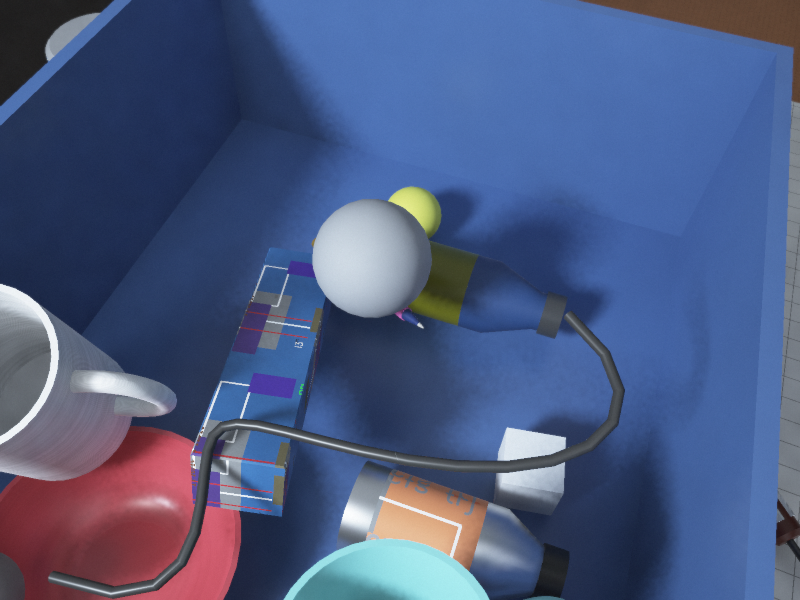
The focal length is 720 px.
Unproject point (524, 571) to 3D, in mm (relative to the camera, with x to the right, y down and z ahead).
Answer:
(64, 140, 372)

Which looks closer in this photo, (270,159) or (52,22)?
(270,159)

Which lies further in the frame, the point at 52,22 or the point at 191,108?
the point at 52,22

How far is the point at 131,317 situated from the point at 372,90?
247mm

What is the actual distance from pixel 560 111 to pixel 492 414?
222 mm

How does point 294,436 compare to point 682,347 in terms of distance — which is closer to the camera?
point 294,436

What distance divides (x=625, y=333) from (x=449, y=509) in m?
0.21

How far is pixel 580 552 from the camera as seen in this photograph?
420 mm

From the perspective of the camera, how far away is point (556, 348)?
503 millimetres

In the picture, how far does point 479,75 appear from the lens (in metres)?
0.52

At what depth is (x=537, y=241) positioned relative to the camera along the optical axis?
56.1 centimetres

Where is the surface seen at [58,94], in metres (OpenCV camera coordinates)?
(-0.192, -0.116, 0.407)

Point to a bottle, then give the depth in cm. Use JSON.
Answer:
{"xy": [454, 532], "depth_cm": 37.3}

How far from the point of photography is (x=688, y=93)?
0.47 m

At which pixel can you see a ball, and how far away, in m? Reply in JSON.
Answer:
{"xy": [372, 258], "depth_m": 0.373}

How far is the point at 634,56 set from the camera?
467 mm

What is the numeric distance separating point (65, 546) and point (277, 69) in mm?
376

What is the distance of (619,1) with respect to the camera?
2.14m

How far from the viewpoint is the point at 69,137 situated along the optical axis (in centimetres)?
42.6
